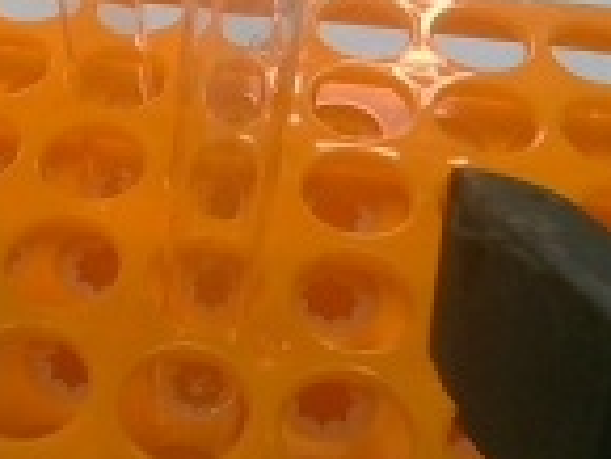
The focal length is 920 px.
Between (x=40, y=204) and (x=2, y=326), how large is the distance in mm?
24

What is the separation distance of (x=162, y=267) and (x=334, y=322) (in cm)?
2.8

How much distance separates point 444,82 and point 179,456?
90mm

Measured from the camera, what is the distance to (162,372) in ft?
0.423

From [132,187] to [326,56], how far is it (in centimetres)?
4.9

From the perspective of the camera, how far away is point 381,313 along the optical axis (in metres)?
0.142

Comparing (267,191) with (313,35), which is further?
(313,35)

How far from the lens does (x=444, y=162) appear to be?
163 millimetres

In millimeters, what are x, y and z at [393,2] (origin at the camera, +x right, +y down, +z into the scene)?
(17, -46, 191)

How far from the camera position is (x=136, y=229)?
0.144 meters

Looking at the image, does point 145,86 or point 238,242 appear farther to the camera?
point 145,86

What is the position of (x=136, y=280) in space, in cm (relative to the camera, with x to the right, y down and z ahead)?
(-2.6, 0.8, 13.7)

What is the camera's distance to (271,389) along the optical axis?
0.128 meters

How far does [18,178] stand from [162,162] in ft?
0.080

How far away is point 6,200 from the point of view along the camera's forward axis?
14.4 cm

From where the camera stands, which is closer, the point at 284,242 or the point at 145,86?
the point at 284,242

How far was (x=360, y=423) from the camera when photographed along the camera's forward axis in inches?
5.07

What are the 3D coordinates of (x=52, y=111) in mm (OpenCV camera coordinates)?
(-45, -21, 159)

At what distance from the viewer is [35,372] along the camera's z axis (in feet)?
0.417

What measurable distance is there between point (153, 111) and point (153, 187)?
18mm

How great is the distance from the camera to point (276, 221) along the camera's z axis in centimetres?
14.9
